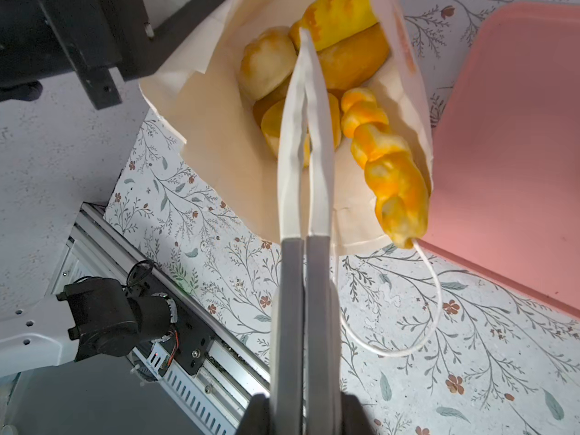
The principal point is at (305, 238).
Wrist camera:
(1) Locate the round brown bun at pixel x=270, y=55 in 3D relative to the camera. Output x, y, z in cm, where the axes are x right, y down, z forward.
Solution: -2.8, -13.4, 24.3
